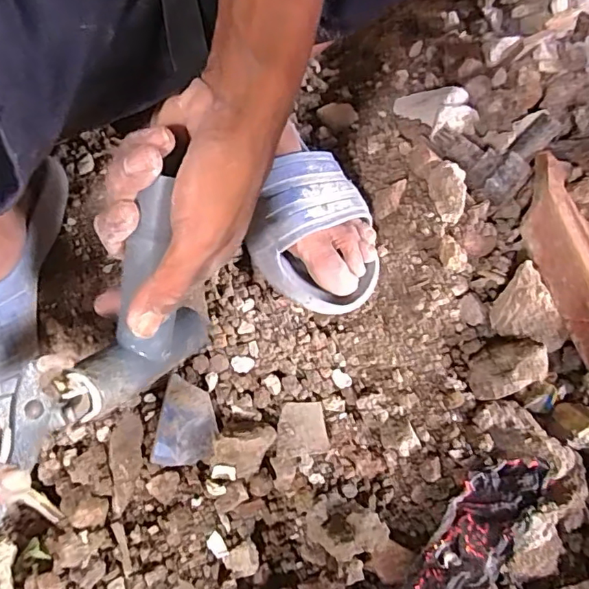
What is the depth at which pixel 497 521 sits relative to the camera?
0.341 metres

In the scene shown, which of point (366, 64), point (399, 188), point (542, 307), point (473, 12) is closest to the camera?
point (542, 307)

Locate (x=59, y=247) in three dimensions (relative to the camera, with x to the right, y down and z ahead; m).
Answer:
(-0.178, -0.036, 0.389)

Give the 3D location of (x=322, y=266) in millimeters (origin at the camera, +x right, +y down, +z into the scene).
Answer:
(22, -22, 411)

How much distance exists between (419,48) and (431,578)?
0.519 meters

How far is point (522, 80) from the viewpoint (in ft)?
1.590

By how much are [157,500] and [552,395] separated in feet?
0.997

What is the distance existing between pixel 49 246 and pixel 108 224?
0.148 metres

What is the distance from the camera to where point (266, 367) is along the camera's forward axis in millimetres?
411

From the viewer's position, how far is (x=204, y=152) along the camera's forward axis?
24.5 centimetres

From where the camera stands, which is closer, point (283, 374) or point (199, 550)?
point (199, 550)

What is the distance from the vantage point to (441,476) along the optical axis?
37.0cm

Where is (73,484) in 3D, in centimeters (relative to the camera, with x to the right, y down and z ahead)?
(-15.4, 13.2, 35.6)

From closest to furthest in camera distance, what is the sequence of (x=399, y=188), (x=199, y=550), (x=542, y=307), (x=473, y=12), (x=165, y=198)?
(x=165, y=198)
(x=199, y=550)
(x=542, y=307)
(x=399, y=188)
(x=473, y=12)

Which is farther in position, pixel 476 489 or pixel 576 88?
pixel 576 88

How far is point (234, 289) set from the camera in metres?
0.425

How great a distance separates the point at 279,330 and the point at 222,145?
0.668 ft

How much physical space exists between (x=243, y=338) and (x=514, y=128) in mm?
313

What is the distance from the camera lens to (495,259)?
443 mm

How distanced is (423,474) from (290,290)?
0.168 m

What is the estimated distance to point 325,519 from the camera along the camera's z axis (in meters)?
0.349

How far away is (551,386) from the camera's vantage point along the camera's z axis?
0.390 m

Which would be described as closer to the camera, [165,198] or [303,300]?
[165,198]
